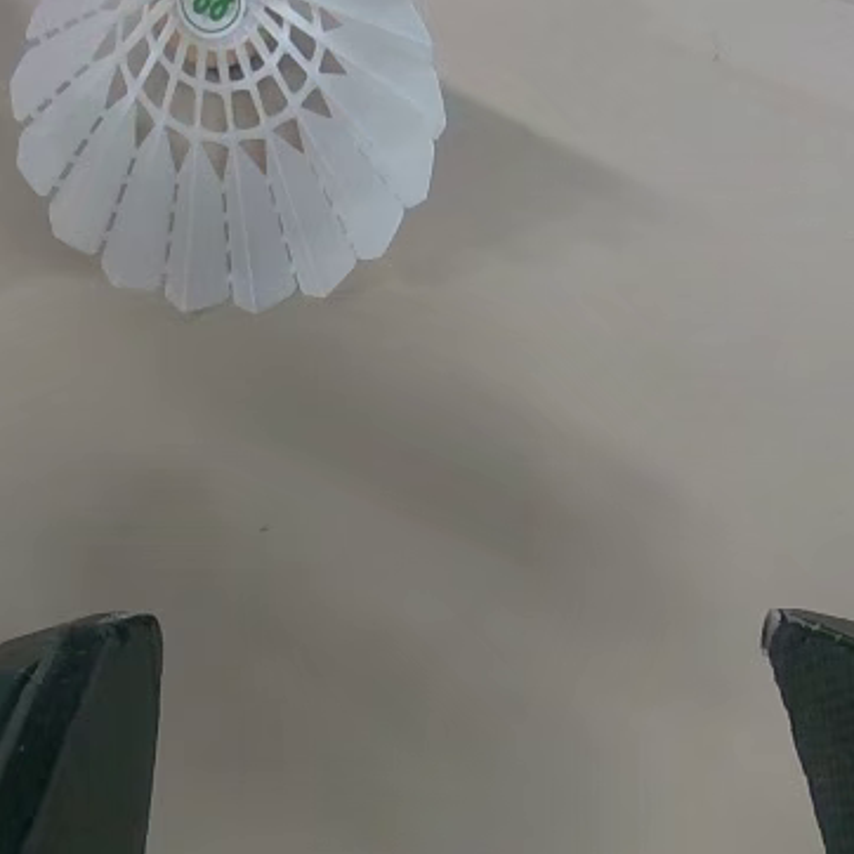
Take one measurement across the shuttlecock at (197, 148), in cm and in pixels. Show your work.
Physical size ~ 6.9 cm
Opposite edges: (17, 148), (435, 148)
Size in the image = 435 - 17 = 418 px
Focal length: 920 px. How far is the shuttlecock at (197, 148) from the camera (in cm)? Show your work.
Depth = focal length * physical size / size in the image = 920 * 6.9 / 418 = 15.2 cm
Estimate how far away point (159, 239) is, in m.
0.150
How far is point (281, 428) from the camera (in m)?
0.141
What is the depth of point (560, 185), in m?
0.165
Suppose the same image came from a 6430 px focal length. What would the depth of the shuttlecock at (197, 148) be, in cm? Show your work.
Depth = focal length * physical size / size in the image = 6430 * 6.9 / 418 = 106.1 cm
